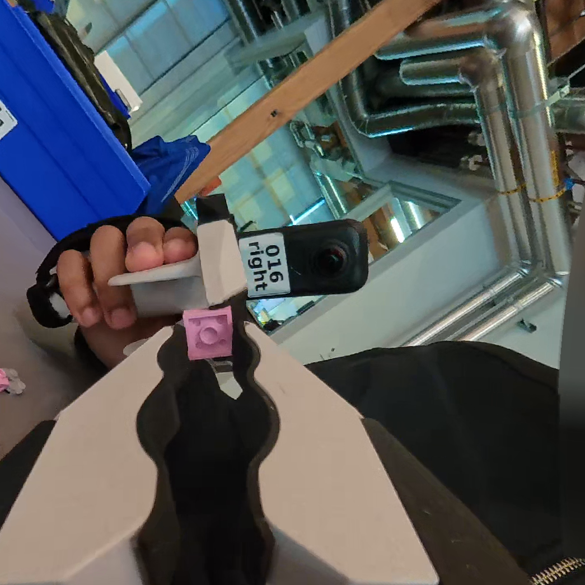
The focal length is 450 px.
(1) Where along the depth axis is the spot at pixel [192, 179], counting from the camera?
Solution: 113 inches
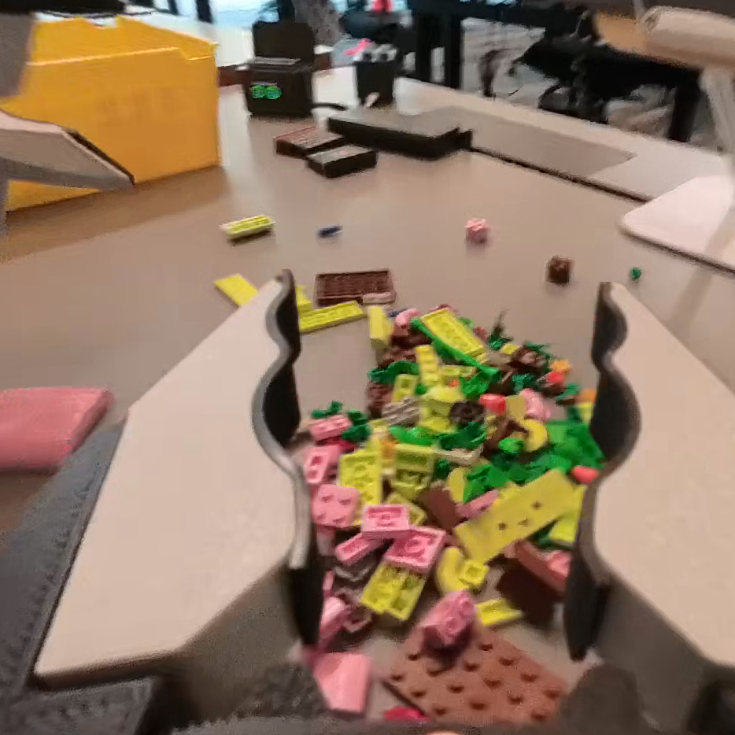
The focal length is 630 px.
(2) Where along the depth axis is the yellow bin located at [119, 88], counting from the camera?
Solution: 20 inches
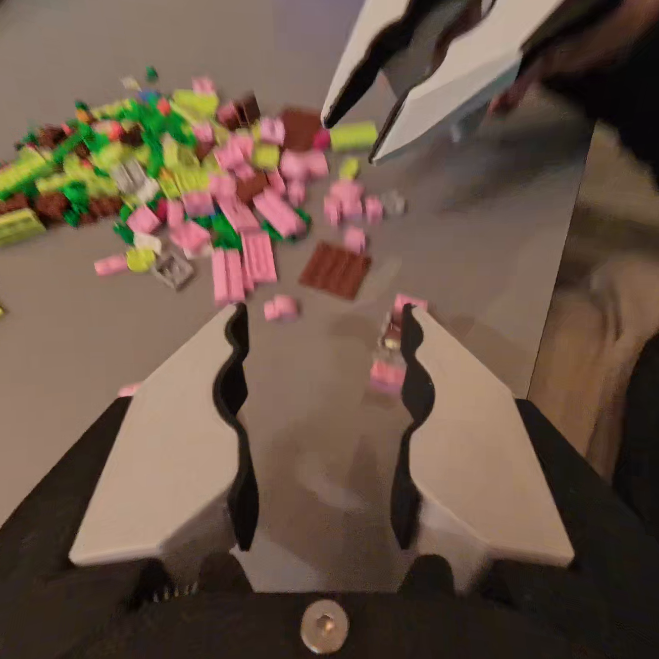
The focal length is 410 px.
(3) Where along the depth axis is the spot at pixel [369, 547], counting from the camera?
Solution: 6 inches
